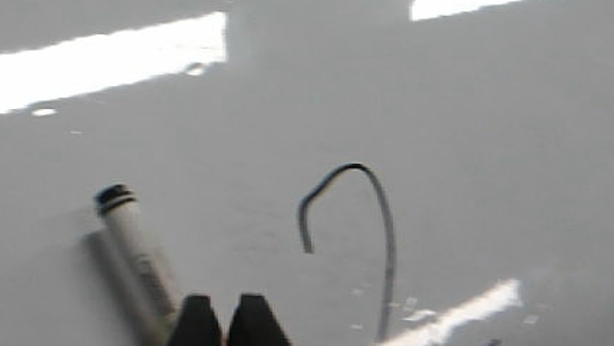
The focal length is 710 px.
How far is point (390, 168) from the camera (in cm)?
34.9
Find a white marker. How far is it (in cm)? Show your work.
Pixel: (118, 208)
Opposite edges: (130, 268), (164, 254)
Size in pixels = √((164 - 130)² + (268 - 254)²) = 37 px
Actual size ≈ 1.3 cm
Distance = focal length × actual size / size in pixels = 710 × 1.3 / 37 = 24.9 cm
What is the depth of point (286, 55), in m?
0.35
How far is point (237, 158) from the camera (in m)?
0.32
